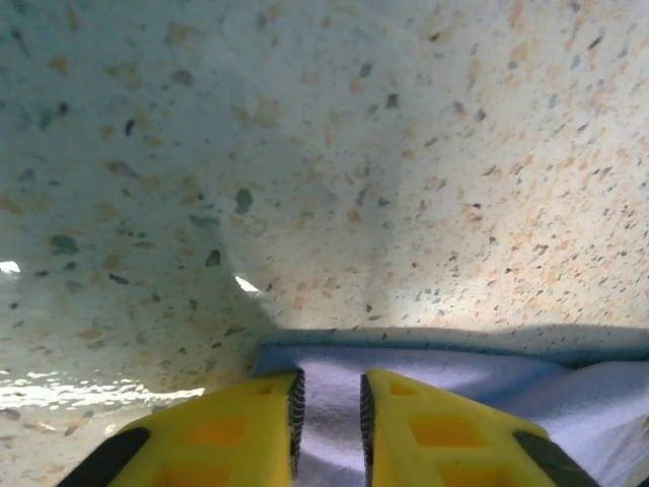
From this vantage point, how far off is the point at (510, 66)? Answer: approximately 7.2 cm
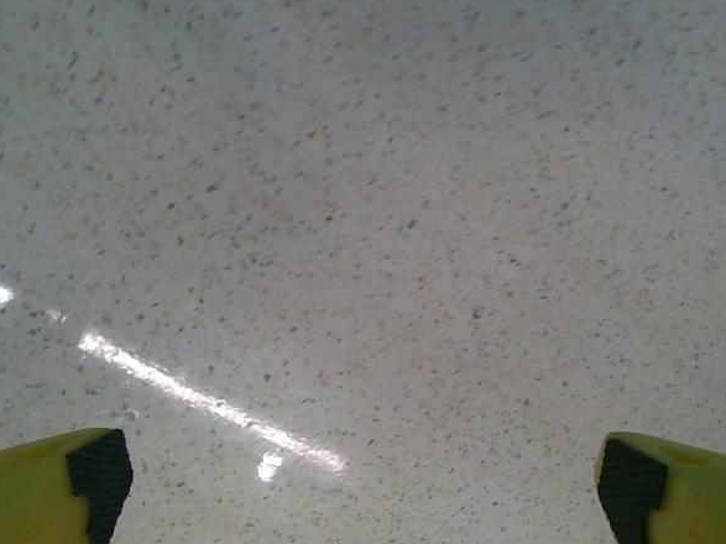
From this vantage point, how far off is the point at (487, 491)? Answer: approximately 30.1 cm
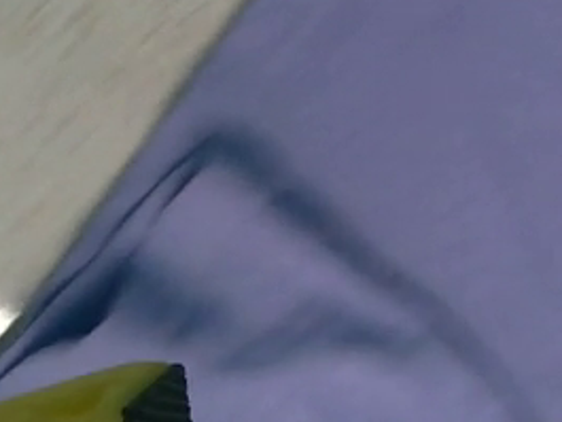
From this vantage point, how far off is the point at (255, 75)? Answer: approximately 26.8 cm
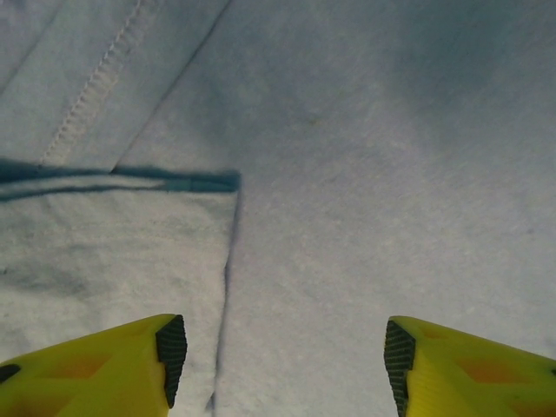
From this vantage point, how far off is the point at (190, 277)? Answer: approximately 14.7 cm
